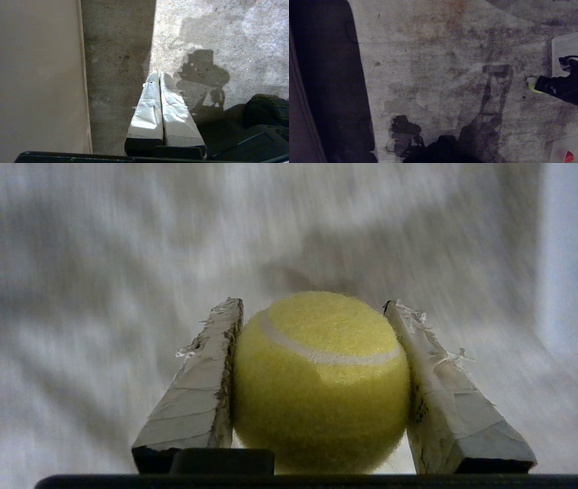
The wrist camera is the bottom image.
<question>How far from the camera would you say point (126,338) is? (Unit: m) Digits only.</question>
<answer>0.164</answer>
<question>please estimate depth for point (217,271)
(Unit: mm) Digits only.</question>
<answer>142</answer>
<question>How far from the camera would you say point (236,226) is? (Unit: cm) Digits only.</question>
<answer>12.9</answer>
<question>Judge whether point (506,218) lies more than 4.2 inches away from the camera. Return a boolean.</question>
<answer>True</answer>
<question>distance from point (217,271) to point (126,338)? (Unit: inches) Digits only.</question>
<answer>2.8</answer>
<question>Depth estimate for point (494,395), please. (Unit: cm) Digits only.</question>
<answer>22.2</answer>
